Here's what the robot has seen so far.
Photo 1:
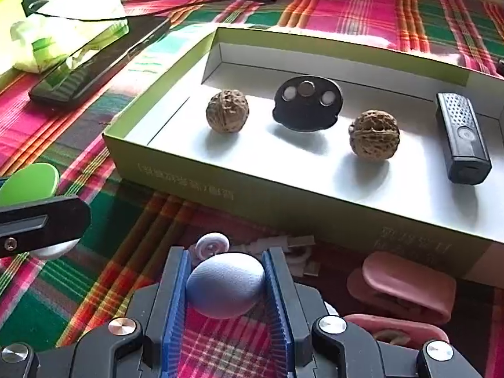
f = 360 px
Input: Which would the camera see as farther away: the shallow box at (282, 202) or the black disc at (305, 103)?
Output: black disc
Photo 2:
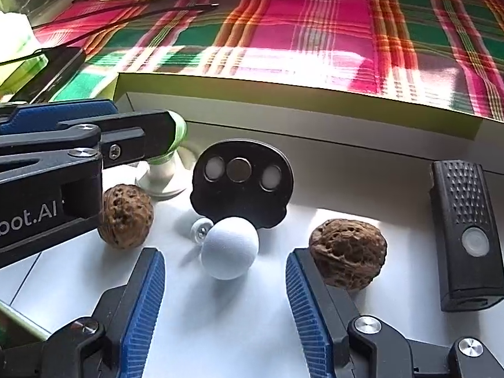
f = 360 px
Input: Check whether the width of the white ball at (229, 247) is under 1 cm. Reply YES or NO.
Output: NO
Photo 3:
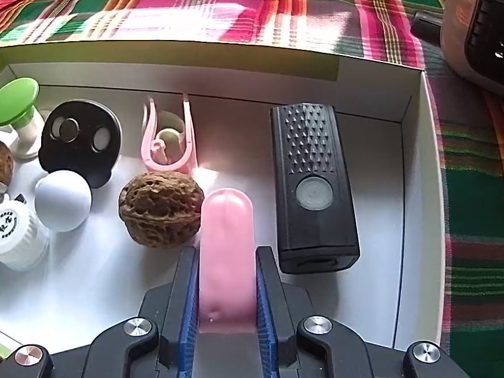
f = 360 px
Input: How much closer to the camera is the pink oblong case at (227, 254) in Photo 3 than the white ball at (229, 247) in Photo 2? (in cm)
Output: 2.5
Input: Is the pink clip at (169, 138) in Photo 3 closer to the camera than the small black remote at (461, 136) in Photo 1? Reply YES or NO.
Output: YES
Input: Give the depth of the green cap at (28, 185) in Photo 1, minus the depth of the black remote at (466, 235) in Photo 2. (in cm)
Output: 2.3
